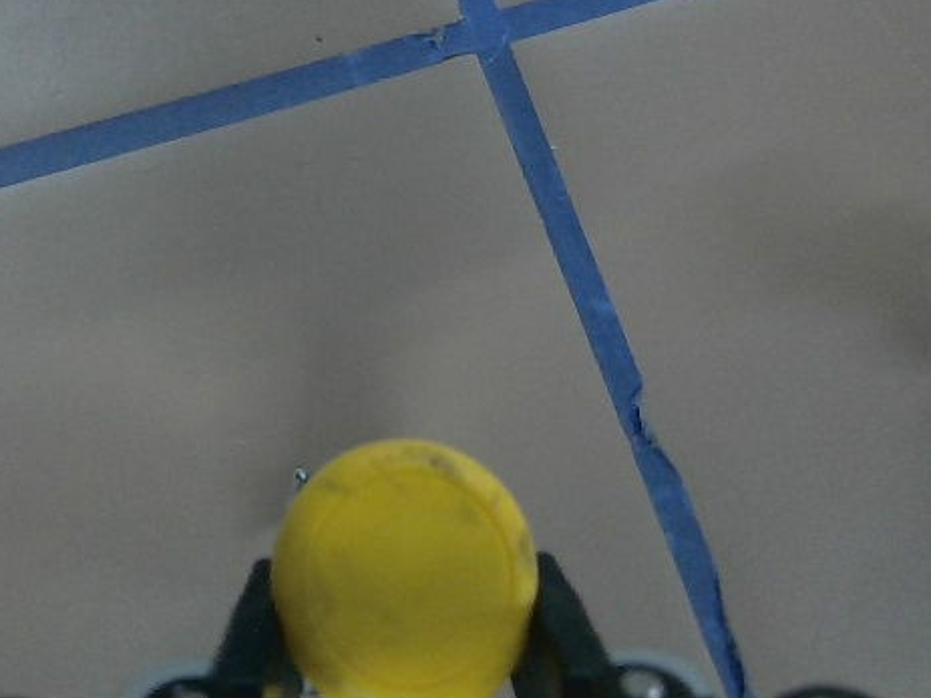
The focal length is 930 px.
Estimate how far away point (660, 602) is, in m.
0.232
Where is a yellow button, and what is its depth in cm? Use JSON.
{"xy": [403, 560], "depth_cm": 13.6}
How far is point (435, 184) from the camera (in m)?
0.245
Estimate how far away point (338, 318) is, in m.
0.235
